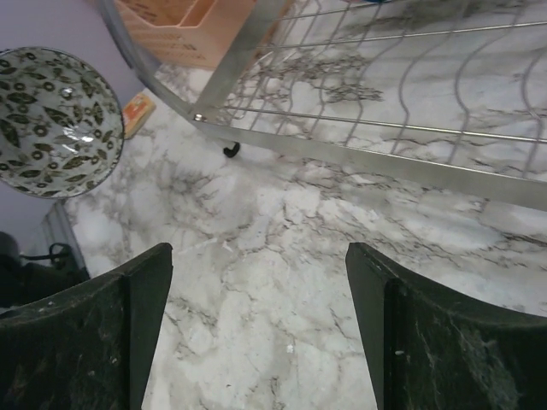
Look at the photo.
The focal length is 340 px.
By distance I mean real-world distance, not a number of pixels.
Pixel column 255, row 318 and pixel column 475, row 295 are 17.1cm apart.
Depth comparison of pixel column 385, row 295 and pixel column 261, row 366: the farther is pixel column 261, row 366.
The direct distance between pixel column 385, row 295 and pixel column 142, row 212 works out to 44.5cm.
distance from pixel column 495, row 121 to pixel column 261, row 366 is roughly 25.7cm
